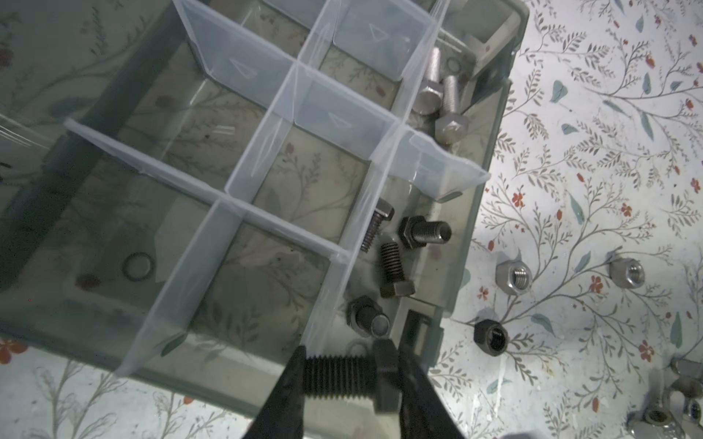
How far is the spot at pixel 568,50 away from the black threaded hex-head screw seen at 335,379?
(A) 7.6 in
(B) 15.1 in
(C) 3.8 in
B
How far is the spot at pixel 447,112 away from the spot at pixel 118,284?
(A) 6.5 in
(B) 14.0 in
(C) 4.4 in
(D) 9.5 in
D
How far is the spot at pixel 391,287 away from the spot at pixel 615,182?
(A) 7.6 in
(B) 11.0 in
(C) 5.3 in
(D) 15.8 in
B
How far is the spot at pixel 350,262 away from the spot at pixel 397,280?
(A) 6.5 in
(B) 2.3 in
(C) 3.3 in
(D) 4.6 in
B
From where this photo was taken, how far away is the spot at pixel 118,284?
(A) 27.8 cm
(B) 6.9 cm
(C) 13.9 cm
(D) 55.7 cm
C
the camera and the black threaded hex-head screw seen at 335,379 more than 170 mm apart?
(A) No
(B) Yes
A
